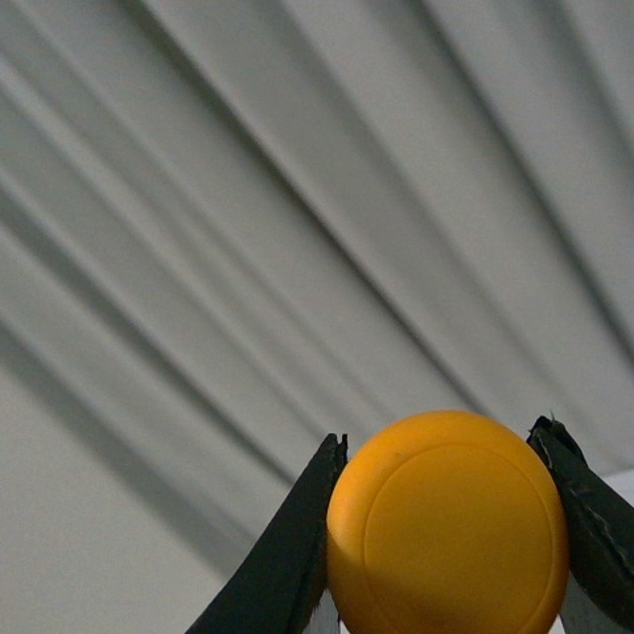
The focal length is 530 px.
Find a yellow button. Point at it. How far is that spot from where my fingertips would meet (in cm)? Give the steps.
Where the fingertips would meet: at (414, 441), depth: about 10.0 cm
Yellow button: at (448, 538), depth: about 7.4 cm
Ahead = object depth - fingertip depth = 7.4 - 10.0 = -2.6 cm
Right of the fingertips: about 0.3 cm
Down from the fingertips: about 0.8 cm
Distance = sqrt(ahead^2 + right^2 + down^2) = sqrt((-2.6)^2 + 0.3^2 + 0.8^2) = 2.7 cm
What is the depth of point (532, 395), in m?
0.535
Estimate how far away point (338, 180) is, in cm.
45.5
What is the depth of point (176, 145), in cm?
48.6
